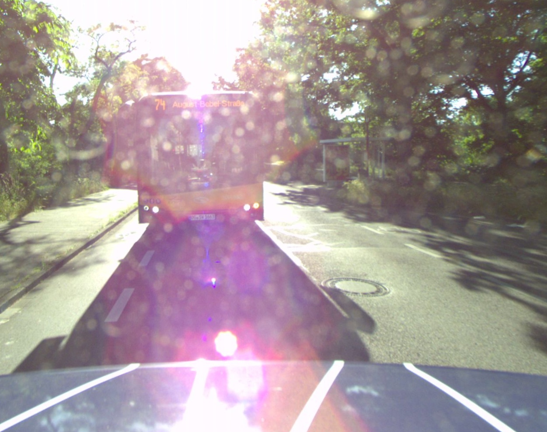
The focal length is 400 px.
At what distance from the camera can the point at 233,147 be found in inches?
359

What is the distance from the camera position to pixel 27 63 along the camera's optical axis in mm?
7080

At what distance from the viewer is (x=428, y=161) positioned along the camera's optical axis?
33.0 m

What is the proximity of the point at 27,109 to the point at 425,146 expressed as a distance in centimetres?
2837

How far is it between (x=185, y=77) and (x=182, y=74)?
319 cm

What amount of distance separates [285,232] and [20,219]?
6.83 m

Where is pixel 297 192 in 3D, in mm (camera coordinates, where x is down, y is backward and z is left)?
(-1229, -19974, -997)

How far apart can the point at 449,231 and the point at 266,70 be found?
762 inches

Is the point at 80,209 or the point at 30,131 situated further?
the point at 80,209

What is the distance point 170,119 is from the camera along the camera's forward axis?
7.42 m

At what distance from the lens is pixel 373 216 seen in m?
12.1

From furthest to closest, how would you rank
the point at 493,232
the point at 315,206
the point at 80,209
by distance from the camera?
the point at 315,206 > the point at 80,209 > the point at 493,232

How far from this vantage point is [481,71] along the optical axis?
66.5 ft

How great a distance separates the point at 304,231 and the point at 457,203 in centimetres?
523

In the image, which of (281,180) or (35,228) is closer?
(35,228)

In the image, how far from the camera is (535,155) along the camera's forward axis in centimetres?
2273

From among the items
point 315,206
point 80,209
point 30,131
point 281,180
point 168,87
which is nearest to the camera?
point 30,131

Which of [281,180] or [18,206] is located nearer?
[18,206]

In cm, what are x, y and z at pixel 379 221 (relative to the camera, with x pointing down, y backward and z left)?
(7, -1148, -271)

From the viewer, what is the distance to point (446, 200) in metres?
12.6

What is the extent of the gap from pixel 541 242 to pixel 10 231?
1089 centimetres

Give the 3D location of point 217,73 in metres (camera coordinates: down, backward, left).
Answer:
(-17.31, -46.17, 7.02)

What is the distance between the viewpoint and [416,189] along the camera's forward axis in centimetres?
1300
